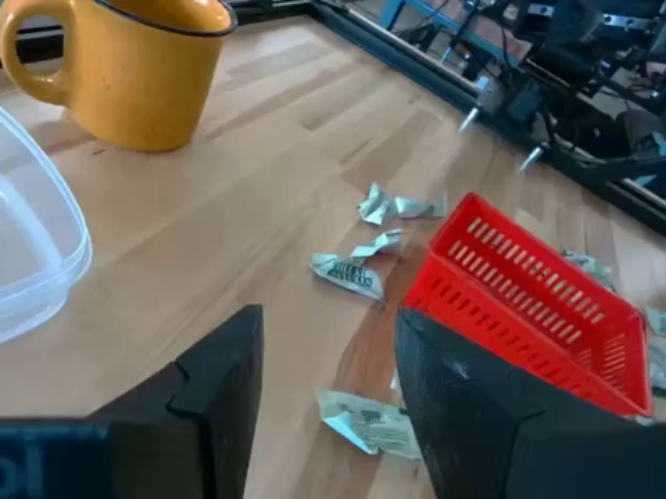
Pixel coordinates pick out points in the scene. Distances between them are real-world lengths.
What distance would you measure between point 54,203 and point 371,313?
0.21m

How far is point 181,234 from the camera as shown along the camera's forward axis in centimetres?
27.6

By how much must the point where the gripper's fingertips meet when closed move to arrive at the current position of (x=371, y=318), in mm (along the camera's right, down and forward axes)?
(24, 25, 190)

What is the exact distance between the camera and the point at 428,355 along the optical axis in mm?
90

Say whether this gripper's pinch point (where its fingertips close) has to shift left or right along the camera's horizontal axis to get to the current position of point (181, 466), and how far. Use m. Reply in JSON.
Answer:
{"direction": "left", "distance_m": 0.019}

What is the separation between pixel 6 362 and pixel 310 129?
339 millimetres

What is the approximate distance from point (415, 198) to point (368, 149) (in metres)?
0.08

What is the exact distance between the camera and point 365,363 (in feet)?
0.89

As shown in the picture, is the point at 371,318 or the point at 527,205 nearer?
the point at 371,318

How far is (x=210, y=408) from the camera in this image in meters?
0.06

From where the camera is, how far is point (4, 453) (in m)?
0.03

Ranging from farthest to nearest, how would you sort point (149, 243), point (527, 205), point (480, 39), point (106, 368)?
1. point (480, 39)
2. point (527, 205)
3. point (149, 243)
4. point (106, 368)

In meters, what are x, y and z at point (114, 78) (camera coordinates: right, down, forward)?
(-0.136, -0.107, 0.269)

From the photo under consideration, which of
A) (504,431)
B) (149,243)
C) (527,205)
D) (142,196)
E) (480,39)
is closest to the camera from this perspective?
(504,431)

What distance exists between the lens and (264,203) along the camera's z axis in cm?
33.5

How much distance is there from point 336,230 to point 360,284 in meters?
0.06

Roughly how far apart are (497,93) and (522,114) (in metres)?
0.05

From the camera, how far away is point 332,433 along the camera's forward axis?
0.750ft

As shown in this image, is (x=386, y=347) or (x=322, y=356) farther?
(x=386, y=347)

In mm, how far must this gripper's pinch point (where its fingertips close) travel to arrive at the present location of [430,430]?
31

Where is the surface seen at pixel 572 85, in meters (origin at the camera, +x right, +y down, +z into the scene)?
(0.325, -0.224, 0.640)

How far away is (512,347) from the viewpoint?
0.28 m

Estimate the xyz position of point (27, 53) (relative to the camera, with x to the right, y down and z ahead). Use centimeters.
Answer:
(-23.6, -15.2, 32.6)

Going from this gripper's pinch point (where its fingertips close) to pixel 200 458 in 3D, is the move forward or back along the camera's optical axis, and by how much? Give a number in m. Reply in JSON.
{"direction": "back", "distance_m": 0.050}

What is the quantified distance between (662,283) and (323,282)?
17.79 inches

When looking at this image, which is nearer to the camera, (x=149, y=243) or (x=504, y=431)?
(x=504, y=431)

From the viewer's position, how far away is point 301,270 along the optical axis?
0.30 m
